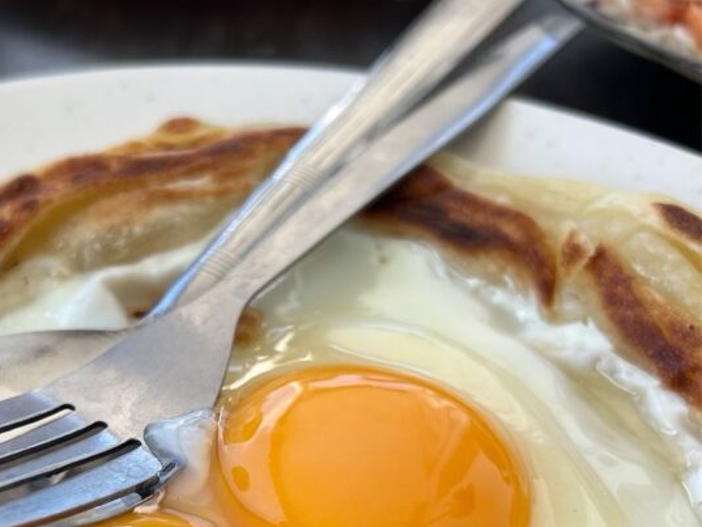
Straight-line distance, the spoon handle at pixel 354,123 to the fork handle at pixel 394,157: 0.5 inches.
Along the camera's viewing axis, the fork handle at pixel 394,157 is 10.8 inches out.
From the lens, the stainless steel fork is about 9.4 inches away.
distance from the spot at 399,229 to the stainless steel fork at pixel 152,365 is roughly 2.2 inches
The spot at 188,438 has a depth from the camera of 9.3 inches.
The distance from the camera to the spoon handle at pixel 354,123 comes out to 11.1 inches.
